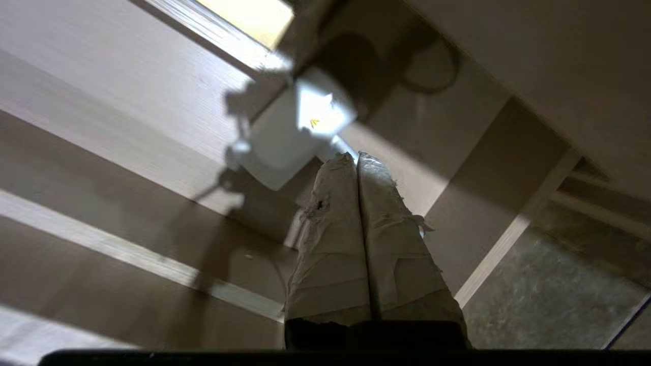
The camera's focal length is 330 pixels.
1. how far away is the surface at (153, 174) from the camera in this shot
Roughly 32.0 cm from the viewpoint.
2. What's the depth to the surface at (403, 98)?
About 33.5 cm.
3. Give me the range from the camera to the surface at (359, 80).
32.0 cm, roughly.
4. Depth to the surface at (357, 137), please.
About 34.0 cm.
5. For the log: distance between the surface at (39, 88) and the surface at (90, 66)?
Around 4.6 cm, point to point.
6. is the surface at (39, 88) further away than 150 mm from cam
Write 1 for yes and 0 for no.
1
